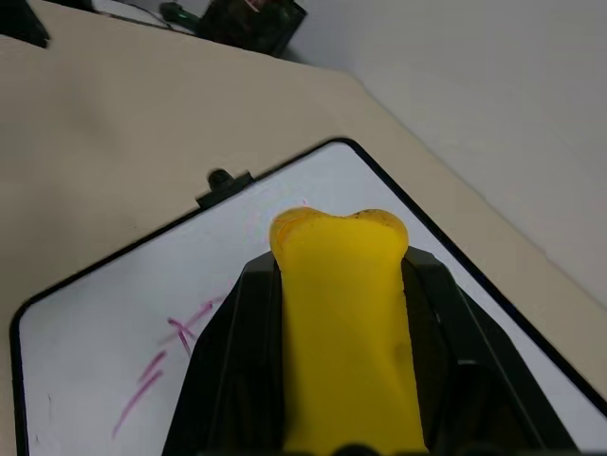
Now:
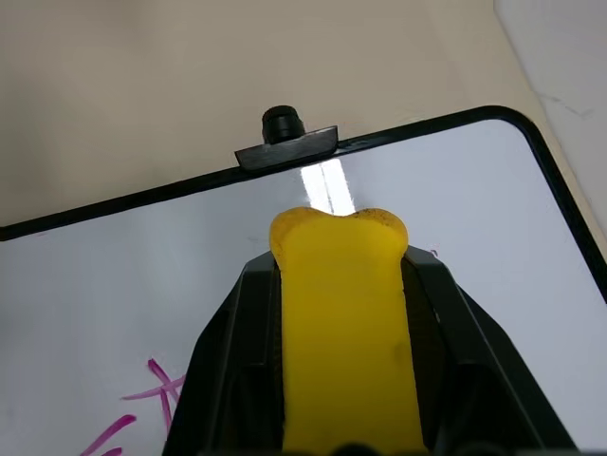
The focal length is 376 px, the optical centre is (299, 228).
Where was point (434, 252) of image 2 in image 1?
hidden
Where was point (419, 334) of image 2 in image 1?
on the gripper
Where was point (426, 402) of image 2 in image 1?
on the gripper
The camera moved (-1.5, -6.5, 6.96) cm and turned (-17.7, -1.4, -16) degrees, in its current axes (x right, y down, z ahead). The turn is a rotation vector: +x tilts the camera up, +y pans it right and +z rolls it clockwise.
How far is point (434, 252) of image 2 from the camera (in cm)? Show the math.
In image 1: hidden, so can't triangulate
Depth by eye ≈ 10.6 cm
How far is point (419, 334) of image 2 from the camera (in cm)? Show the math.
In image 1: it moves with the camera, so can't triangulate
Depth by eye ≈ 7.2 cm
